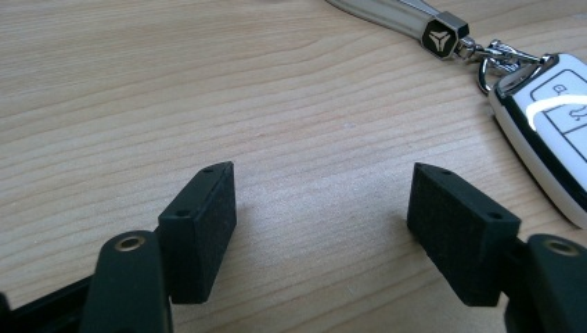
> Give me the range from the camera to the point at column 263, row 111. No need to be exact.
131 millimeters.
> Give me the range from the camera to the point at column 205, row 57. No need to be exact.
148 millimeters.
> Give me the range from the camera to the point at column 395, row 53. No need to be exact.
149 millimeters.
